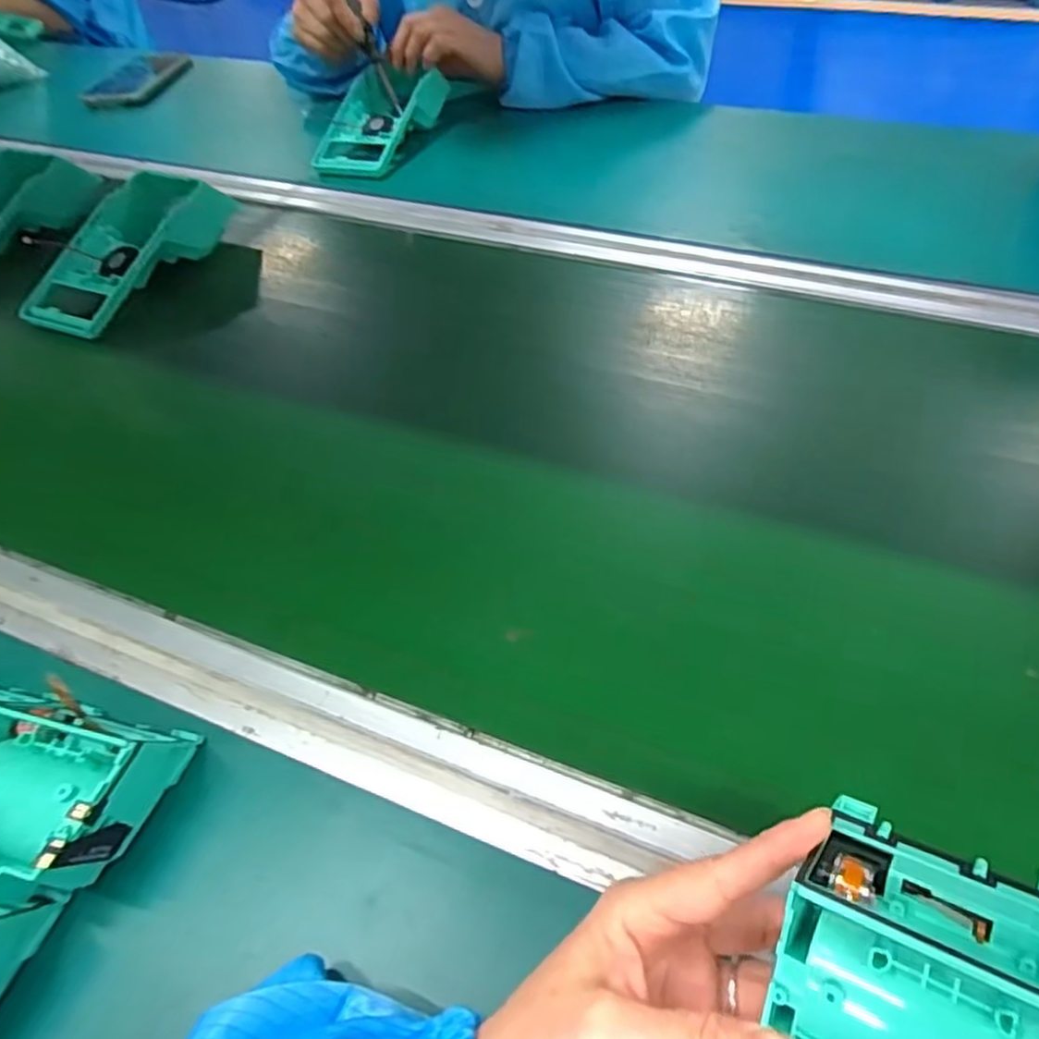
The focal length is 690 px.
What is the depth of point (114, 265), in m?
0.570
